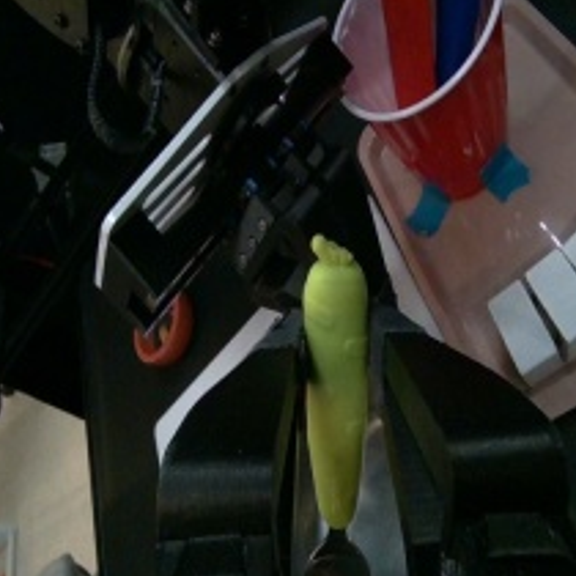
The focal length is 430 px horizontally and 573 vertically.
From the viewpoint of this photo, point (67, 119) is 68 centimetres away.
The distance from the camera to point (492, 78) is 23 centimetres.
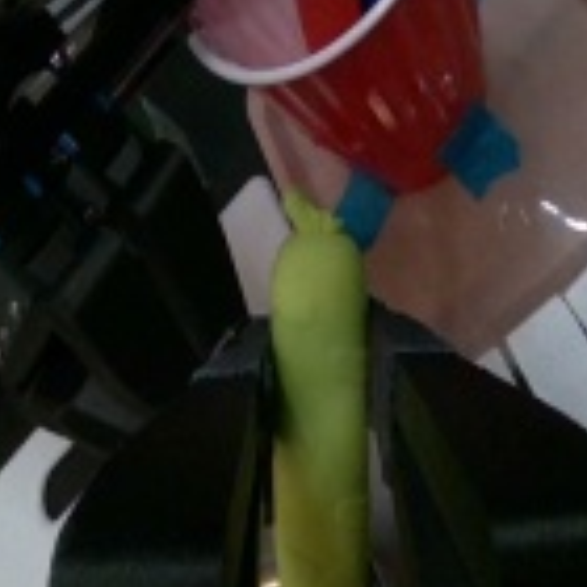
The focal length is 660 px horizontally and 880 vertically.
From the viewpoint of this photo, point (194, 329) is 18 centimetres away.
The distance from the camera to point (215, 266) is 18 centimetres.
